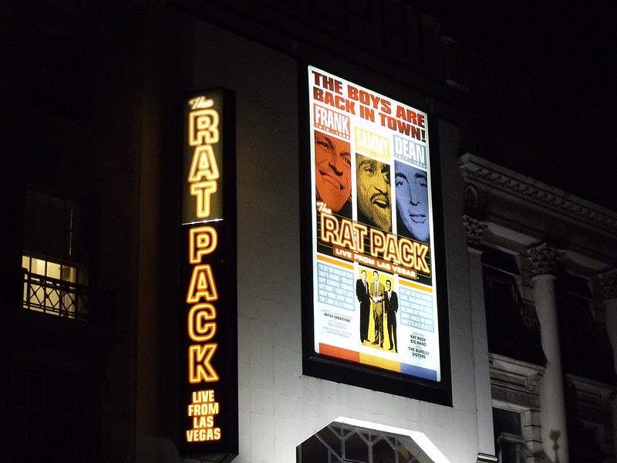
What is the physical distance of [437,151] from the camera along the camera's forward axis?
36.7 metres

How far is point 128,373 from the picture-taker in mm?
26969

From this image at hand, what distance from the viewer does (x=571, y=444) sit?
38125 millimetres

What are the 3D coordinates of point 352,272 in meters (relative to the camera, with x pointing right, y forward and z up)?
(1.17, 32.56, -1.07)

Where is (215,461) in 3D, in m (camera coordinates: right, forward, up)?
(-2.04, 27.22, -5.06)

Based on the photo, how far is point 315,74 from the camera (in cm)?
3394

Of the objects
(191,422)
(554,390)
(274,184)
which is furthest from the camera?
(554,390)

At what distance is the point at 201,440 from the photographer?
2662 cm

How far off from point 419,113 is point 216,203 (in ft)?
33.9

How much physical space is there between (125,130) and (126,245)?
9.39ft

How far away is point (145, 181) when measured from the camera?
28.9 meters

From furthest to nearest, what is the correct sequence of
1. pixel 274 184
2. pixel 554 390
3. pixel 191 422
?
pixel 554 390, pixel 274 184, pixel 191 422

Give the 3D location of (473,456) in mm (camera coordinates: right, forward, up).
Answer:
(4550, 34188, -6212)

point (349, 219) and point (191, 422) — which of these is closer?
point (191, 422)

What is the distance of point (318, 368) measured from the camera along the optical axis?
3094 cm

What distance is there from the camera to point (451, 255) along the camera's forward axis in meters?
35.9

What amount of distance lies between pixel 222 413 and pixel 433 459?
903 cm

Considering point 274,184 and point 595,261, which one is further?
point 595,261

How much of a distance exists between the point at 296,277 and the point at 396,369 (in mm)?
3891

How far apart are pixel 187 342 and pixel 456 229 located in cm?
1188

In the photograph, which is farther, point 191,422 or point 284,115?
point 284,115

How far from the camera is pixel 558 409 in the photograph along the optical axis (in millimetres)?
36969

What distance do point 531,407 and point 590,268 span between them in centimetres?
676
